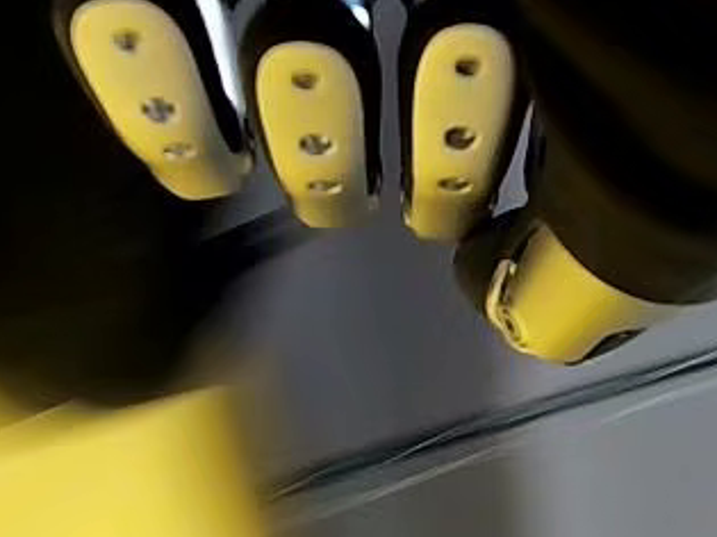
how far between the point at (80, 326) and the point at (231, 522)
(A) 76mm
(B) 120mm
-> (B) 120mm
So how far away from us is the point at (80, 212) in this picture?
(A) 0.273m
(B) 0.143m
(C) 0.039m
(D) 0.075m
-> (B) 0.143m
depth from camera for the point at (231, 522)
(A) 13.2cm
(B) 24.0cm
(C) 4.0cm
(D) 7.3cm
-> (B) 24.0cm
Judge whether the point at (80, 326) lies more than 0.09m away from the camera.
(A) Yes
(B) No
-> (A) Yes
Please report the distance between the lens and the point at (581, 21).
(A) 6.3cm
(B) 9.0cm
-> (A) 6.3cm
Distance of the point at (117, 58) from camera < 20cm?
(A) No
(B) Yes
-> (B) Yes
